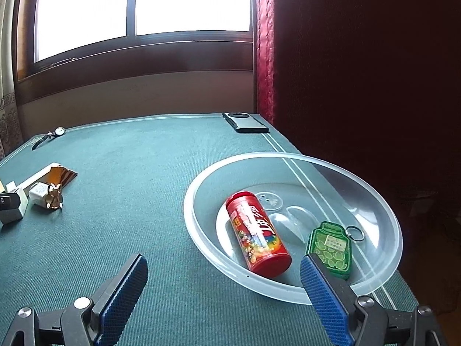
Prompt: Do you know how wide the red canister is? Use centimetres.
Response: 3.3 cm

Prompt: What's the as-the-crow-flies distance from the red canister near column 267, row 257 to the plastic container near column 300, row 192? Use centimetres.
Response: 15.3 cm

